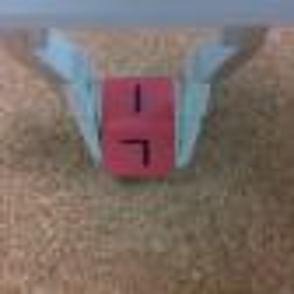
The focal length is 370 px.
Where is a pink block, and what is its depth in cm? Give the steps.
Pixel: (138, 134)
Edges: (138, 78), (138, 173)
Span in the image = 173 - 78 = 95 px
Actual span ≈ 4.9 cm
Depth = focal length × actual span / span in the image = 370 × 4.9 / 95 = 19.1 cm
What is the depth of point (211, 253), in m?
0.179
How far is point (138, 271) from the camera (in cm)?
17.3
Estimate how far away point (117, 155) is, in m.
0.186
